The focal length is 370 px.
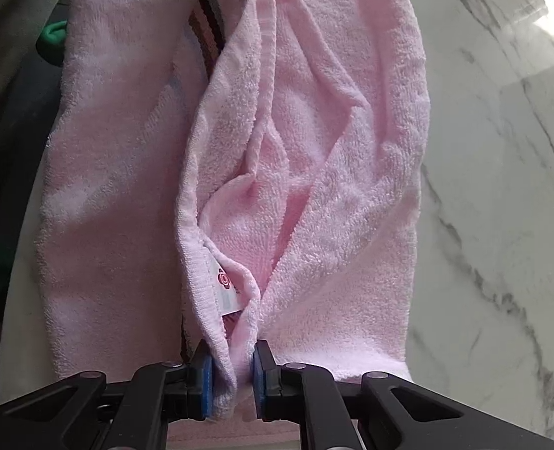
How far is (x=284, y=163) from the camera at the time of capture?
17.2 centimetres

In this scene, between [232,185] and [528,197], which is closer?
[232,185]

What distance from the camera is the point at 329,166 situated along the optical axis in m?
0.175

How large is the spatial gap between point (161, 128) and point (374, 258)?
12.5 centimetres

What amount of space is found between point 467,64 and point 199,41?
24.6cm

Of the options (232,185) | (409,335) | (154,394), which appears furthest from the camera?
(409,335)

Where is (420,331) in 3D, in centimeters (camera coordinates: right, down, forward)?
(9.7, 6.8, 23.0)

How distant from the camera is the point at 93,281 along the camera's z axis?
16.1 centimetres

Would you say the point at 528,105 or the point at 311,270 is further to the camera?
the point at 528,105

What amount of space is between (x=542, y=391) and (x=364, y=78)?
349 mm

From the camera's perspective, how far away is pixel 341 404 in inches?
2.92

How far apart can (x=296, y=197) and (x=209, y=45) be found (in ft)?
0.325

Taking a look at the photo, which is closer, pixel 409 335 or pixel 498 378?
pixel 409 335

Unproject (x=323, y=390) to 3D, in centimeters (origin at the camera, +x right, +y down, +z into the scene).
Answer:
(1.2, 3.8, 8.2)

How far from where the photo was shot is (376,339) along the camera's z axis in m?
0.176

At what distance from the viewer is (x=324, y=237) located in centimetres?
15.9

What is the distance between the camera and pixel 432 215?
0.799ft

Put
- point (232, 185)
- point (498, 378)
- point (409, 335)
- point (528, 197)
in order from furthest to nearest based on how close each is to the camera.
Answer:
point (528, 197) → point (498, 378) → point (409, 335) → point (232, 185)

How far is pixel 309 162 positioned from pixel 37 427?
0.162 m

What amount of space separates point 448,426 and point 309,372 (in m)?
0.042

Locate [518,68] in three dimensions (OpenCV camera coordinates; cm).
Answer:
(27.7, -18.1, 33.2)

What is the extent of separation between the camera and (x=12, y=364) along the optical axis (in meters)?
0.152

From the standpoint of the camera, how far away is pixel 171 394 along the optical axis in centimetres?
8.6
